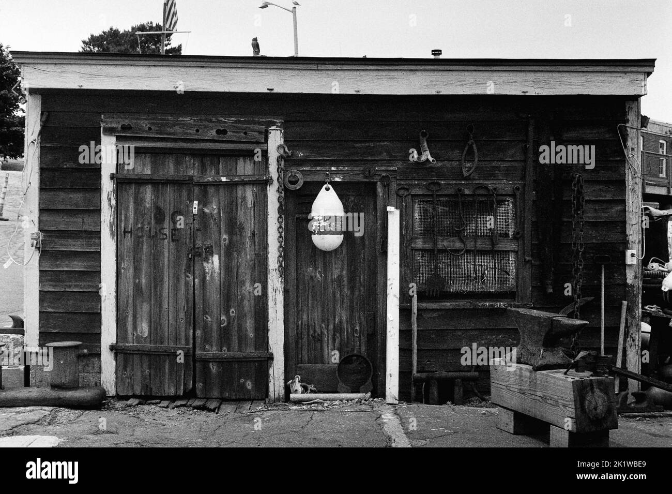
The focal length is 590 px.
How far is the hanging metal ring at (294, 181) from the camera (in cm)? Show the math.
Endpoints: (282, 180), (303, 180)
True size: about 22.1 cm
Size in pixels = 303 - 282 = 21 px
Distance = focal length * true size / size in pixels = 590 * 22.1 / 21 = 620.9 cm
